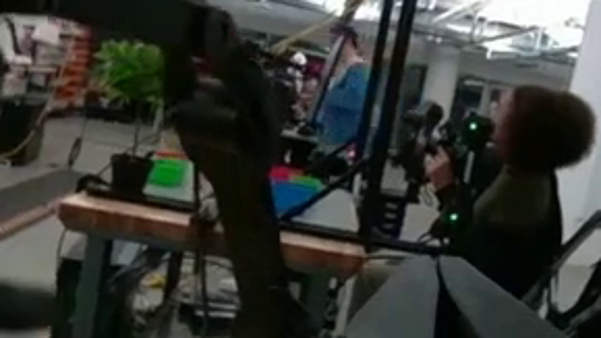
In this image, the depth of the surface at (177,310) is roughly 2.8 metres.
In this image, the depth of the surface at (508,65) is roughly 5.0 metres.
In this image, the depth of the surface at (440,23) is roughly 5.1 metres.
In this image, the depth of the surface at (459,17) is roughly 5.1 metres.
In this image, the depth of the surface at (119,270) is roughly 2.1 metres.
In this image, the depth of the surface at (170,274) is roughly 2.8 metres.
